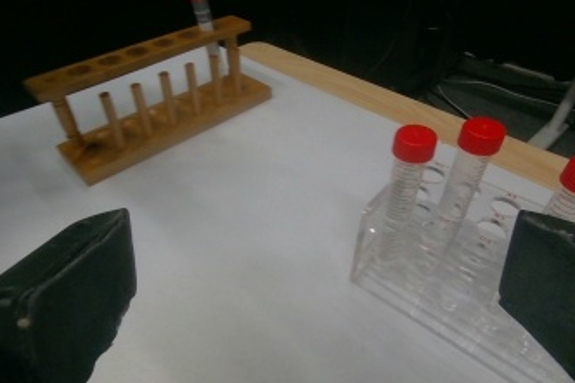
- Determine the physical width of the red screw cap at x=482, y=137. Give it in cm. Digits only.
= 1.9
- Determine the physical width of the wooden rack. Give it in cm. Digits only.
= 10.5
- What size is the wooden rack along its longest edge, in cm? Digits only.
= 19.5
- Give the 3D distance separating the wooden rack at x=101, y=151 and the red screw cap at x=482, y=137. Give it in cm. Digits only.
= 33.2
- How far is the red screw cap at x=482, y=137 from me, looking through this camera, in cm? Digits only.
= 18.6
